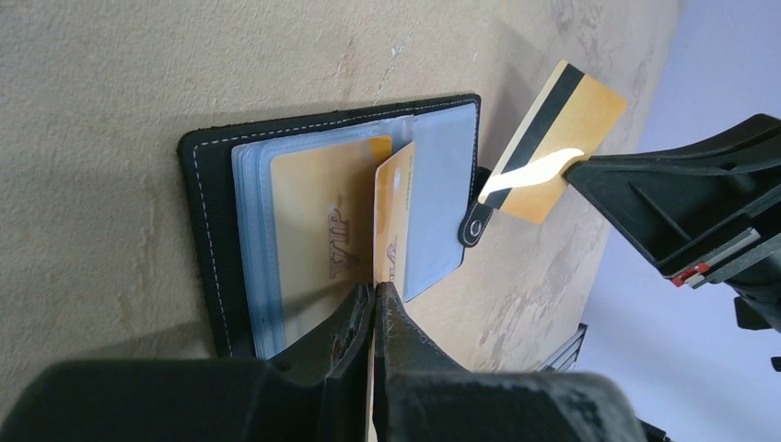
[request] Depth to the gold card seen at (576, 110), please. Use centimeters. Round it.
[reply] 21 cm
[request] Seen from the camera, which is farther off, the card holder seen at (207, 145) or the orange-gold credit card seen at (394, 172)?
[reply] The orange-gold credit card
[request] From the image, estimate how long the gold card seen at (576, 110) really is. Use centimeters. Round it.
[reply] 8 cm
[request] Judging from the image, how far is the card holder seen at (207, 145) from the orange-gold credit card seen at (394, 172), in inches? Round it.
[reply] 3 in
